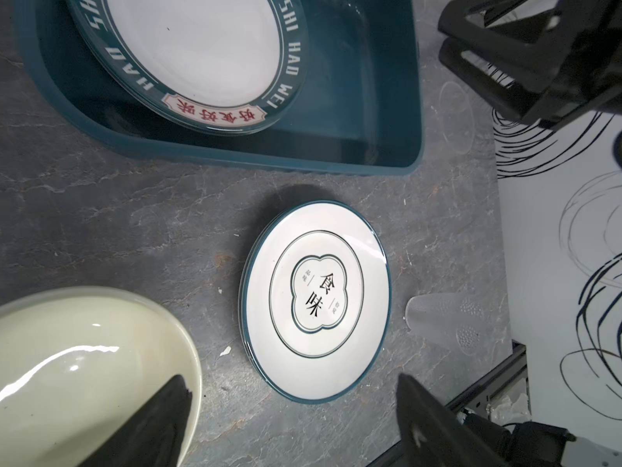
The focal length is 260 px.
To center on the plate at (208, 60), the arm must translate left.
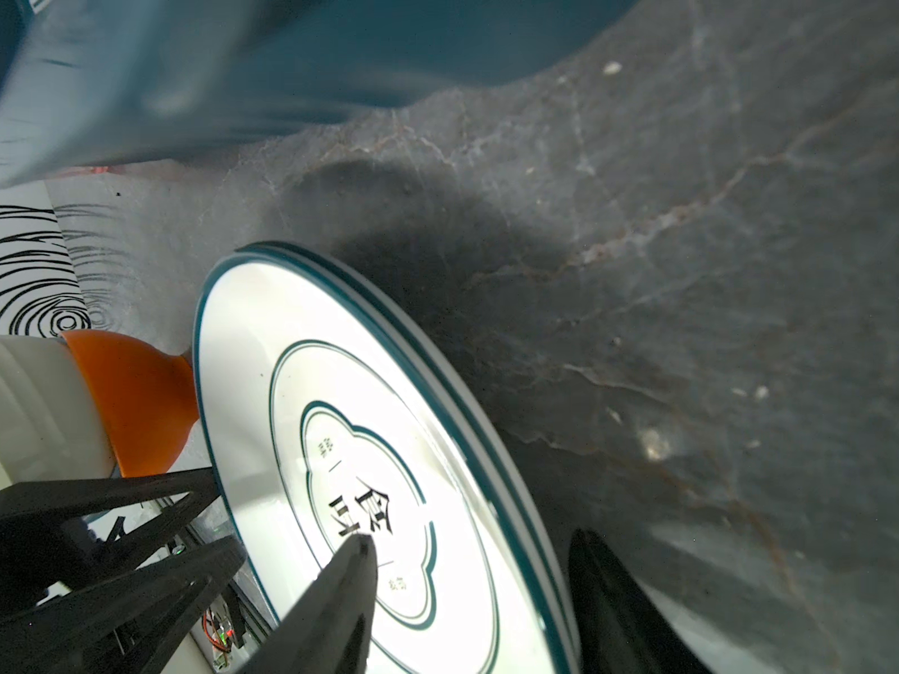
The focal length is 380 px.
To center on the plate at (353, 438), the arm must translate left.
